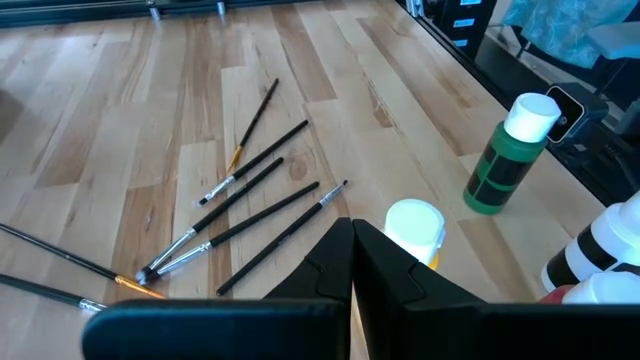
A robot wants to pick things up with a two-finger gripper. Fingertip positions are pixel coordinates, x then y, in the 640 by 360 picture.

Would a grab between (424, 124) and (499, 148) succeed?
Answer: No

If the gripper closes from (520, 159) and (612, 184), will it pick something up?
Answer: No

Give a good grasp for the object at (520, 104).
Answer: [[478, 126], [558, 159]]

